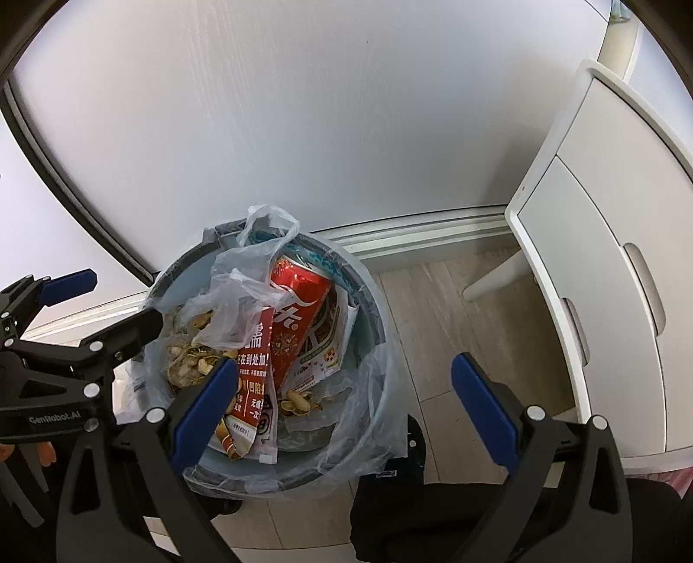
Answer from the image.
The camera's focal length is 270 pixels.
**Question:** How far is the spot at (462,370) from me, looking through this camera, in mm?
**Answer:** Roughly 97 mm.

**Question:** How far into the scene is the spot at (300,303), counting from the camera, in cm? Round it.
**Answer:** Maybe 23 cm.

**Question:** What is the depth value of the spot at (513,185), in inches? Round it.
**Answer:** Estimated at 19 in.

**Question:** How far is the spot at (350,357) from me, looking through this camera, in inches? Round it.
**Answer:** It's about 10 in away.

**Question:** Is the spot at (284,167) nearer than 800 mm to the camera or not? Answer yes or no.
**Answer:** yes

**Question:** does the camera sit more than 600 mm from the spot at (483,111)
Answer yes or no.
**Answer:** no

